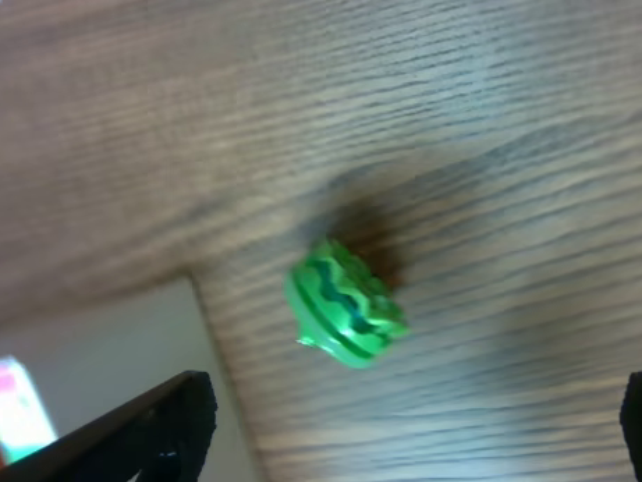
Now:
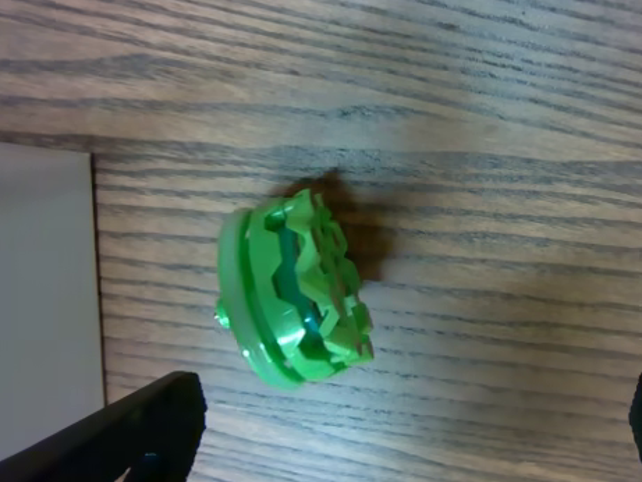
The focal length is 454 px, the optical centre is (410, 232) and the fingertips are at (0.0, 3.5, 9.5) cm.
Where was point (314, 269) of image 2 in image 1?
[343, 278]
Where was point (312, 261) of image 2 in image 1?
[341, 274]
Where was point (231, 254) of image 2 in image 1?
[292, 289]
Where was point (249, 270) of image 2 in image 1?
[306, 295]
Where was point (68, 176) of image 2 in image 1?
[177, 298]
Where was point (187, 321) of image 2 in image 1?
[288, 366]
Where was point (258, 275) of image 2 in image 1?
[313, 296]
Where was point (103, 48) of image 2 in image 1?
[177, 206]
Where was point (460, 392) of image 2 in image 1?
[494, 344]
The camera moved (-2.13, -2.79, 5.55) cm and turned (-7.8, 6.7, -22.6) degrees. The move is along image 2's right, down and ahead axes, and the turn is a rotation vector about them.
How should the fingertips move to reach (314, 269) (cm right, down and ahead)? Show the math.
Match in image 1: (343, 278)
Lens distortion: small
Without the rotation = (343, 278) rotated by (7.8, -6.7, 22.6) degrees = (288, 177)
Parallax in y = 177 - 269 = -92 px
Pixels from centre = 177 - 232 = -55 px
Depth = (focal length · move down - pixels from centre · move ahead) / parallax = (454 · (-2.79) - (-55) · 5.55) / (-92) = (-1266.66 - (-305.25)) / (-92) = -961.41 / (-92) = 10.5 cm
Right of the camera = (x - centre x) · depth / focal length = (314 - 410) · 10.5 / 454 = -2.2 cm
Down from the camera = (y - centre y) · depth / focal length = (269 - 232) · 10.5 / 454 = 0.9 cm
From the fingertips = (right, down, depth) - fingertips = (-2.2, 0.9, 10.5) - (0.0, 3.5, 9.5) = (-2.2, -2.6, 1.0) cm
Would the fingertips close on that exact spot? no
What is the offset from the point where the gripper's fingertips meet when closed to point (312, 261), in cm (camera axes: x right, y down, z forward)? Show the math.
Match in image 1: (341, 274)
Lens distortion: small
Without the rotation = (341, 274) rotated by (7.8, -6.7, 22.6) degrees = (288, 173)
Parallax in y = 173 - 261 = -88 px
Pixels from centre = 173 - 232 = -59 px
Depth = (focal length · move down - pixels from centre · move ahead) / parallax = (454 · (-2.79) - (-59) · 5.55) / (-88) = (-1266.66 - (-327.45)) / (-88) = -939.21 / (-88) = 10.7 cm
Right of the camera = (x - centre x) · depth / focal length = (312 - 410) · 10.7 / 454 = -2.3 cm
Down from the camera = (y - centre y) · depth / focal length = (261 - 232) · 10.7 / 454 = 0.7 cm
From the fingertips = (right, down, depth) - fingertips = (-2.3, 0.7, 10.7) - (0.0, 3.5, 9.5) = (-2.3, -2.8, 1.2) cm
Would the fingertips close on that exact spot? no
